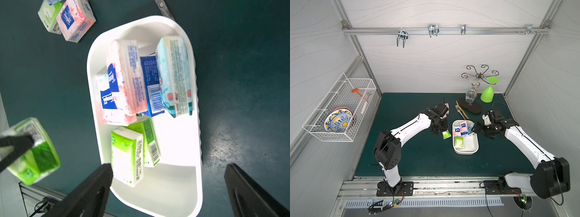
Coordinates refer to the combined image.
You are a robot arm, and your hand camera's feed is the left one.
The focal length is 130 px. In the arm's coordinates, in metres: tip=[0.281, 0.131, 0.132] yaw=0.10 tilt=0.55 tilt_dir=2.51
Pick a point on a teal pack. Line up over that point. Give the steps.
Teal pack: pixel (175, 76)
Spot straight below the gripper: (200, 125)
Error right in the picture ~ -0.012 m
Error up in the picture ~ 0.069 m
Picture right, in the arm's axes = (cos(yaw), sin(yaw)) = (cos(0.10), sin(0.10)) = (0.995, 0.100)
Picture up, in the arm's axes = (-sin(yaw), cos(yaw)) = (-0.100, 0.995)
Move = error right * picture right + error up * picture up = -0.012 * (0.995, 0.100) + 0.069 * (-0.100, 0.995) = (-0.019, 0.067) m
Target = tip + move = (0.281, 0.131) + (-0.019, 0.067) = (0.262, 0.198) m
Length of the move = sqrt((-0.019)**2 + 0.067**2) = 0.070 m
Already lined up (within 0.02 m)? 0.070 >= 0.02, so no
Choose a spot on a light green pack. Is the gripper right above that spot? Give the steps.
Light green pack: pixel (33, 152)
Spot straight below the gripper: (200, 125)
Error right in the picture ~ -0.200 m
Error up in the picture ~ -0.025 m
Picture right, in the arm's axes = (cos(yaw), sin(yaw)) = (cos(0.10), sin(0.10)) = (0.995, 0.100)
Picture up, in the arm's axes = (-sin(yaw), cos(yaw)) = (-0.100, 0.995)
Move = error right * picture right + error up * picture up = -0.200 * (0.995, 0.100) + (-0.025) * (-0.100, 0.995) = (-0.197, -0.045) m
Target = tip + move = (0.281, 0.131) + (-0.197, -0.045) = (0.084, 0.086) m
Length of the move = sqrt((-0.197)**2 + (-0.045)**2) = 0.202 m
Lined up (within 0.02 m)? 0.202 >= 0.02, so no
